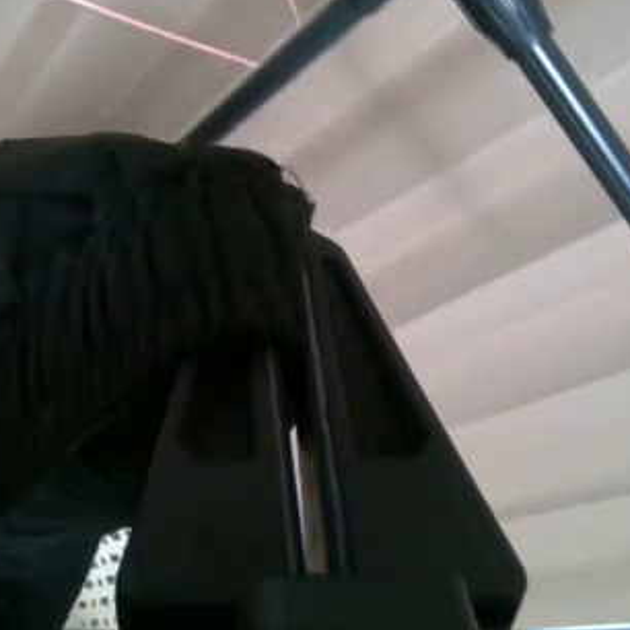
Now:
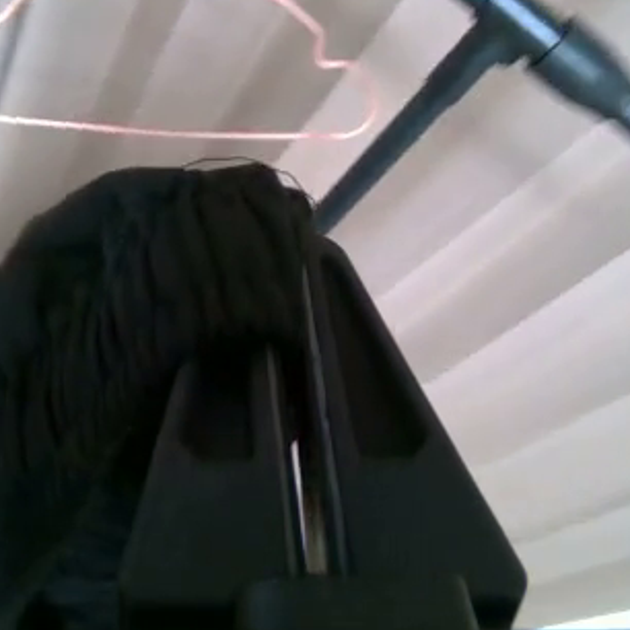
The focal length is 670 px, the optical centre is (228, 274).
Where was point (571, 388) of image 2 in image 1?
[443, 396]
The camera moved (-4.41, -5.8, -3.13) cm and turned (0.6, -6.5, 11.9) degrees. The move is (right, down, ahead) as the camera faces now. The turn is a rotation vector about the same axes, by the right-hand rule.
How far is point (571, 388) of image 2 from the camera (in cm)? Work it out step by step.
Match in image 1: (443, 396)
Lens distortion: small
Corrected for the turn = (443, 396) rotated by (-0.6, 6.5, -11.9) degrees = (553, 352)
Disparity in y = 352 - 388 = -36 px
Pixels from centre = 352 - 274 = 78 px
Depth = (focal length × move down - pixels from centre × move ahead) / disparity = (670 × (-5.8) - 78 × (-3.13)) / (-36) = (-3886 - (-244.14)) / (-36) = -3641.86 / (-36) = 101.2 cm
